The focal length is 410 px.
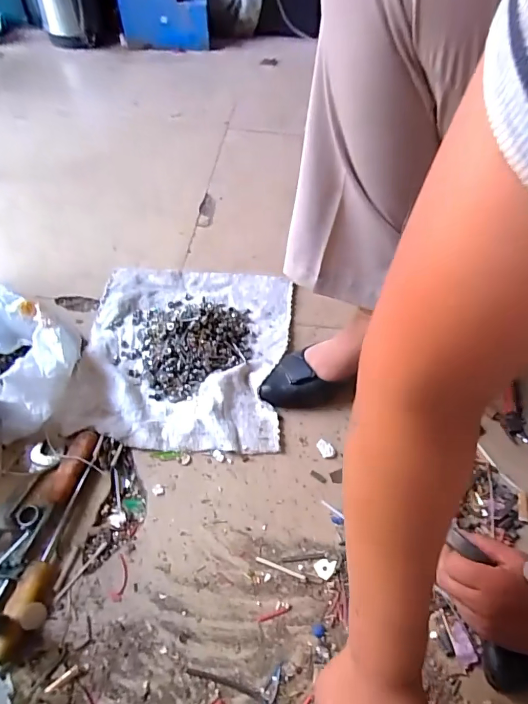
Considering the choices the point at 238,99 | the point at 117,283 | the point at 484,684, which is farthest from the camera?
the point at 238,99

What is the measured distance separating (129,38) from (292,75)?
46.3 centimetres

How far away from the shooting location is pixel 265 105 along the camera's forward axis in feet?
3.746

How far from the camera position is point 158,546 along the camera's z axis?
1.416ft

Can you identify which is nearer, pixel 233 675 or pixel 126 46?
pixel 233 675

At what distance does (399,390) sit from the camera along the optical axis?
8.72 inches

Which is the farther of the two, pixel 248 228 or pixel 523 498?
pixel 248 228

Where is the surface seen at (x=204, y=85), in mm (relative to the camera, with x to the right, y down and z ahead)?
(-145, -643, 1200)

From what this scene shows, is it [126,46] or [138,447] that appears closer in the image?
[138,447]

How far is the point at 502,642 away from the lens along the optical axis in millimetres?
324

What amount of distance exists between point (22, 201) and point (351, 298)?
0.682 meters

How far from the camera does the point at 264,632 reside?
0.372 meters

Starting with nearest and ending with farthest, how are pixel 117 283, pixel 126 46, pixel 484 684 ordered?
pixel 484 684 < pixel 117 283 < pixel 126 46

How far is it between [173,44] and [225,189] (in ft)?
2.324

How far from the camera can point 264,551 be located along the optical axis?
0.426 meters

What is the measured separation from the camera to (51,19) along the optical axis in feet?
4.149

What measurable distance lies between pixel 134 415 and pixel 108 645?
26.4cm

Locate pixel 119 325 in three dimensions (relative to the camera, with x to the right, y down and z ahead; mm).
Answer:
(-216, -29, 645)

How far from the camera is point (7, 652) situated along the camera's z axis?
34.9 cm

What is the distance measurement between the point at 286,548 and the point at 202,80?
120.9cm

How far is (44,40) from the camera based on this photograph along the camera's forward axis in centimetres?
131.2

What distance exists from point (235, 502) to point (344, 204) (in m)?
0.346

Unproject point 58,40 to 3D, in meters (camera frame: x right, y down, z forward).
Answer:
(-0.539, -0.789, 1.292)
